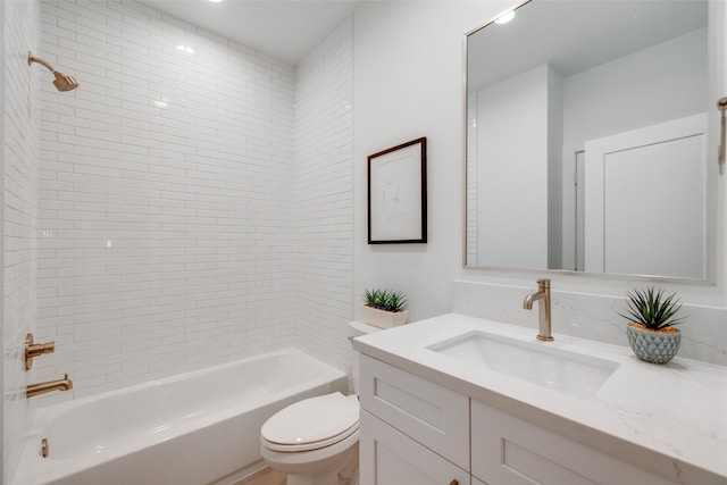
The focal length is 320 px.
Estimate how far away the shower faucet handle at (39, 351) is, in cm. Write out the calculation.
Endpoints: (29, 333), (29, 370)
True size: about 14.3 cm
Size in pixels = 370 - 333 = 37 px
Depth = focal length * true size / size in pixels = 320 * 14.3 / 37 = 123.7 cm
